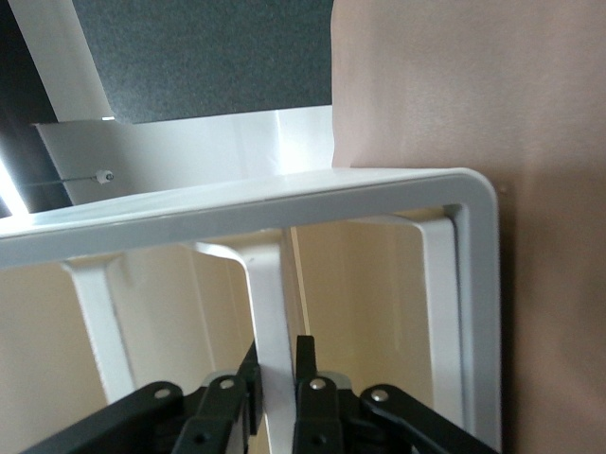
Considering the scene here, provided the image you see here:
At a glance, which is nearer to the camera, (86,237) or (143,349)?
(86,237)

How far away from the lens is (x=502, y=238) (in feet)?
0.486

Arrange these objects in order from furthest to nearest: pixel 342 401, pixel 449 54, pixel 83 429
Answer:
pixel 449 54, pixel 342 401, pixel 83 429

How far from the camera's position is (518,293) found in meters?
0.141

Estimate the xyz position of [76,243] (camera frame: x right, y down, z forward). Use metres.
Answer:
(-0.082, 0.004, 0.129)

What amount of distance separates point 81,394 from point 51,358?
0.093 feet

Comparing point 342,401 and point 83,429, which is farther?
point 342,401

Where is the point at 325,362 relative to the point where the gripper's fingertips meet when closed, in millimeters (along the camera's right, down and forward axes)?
(34, 97, 277)

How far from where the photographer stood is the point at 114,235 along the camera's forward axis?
0.128m

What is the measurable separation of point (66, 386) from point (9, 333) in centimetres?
4.4

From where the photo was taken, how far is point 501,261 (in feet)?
0.493

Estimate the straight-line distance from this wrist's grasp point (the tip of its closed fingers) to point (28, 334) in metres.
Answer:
0.121

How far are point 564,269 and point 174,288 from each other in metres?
0.179

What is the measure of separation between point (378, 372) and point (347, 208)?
257mm

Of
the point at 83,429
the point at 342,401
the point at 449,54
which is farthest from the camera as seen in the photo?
the point at 449,54

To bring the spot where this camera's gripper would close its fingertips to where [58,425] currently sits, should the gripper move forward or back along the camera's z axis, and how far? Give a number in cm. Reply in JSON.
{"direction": "forward", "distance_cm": 2.4}

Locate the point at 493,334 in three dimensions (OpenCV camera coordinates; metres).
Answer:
(0.075, 0.041, 0.145)

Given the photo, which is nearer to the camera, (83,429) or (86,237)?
(83,429)

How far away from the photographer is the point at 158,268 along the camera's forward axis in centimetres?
18.6

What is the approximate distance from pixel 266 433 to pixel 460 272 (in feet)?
0.324

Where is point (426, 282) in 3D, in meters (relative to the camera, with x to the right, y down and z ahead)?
(0.048, 0.021, 0.147)

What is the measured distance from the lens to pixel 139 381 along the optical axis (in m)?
0.152

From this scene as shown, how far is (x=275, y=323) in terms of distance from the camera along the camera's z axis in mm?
130

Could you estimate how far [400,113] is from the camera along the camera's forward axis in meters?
0.257

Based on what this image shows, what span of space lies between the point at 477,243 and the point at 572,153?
4.3cm

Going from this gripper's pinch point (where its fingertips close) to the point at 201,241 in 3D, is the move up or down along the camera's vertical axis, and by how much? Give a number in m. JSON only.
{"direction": "up", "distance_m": 0.058}

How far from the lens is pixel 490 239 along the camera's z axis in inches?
5.41
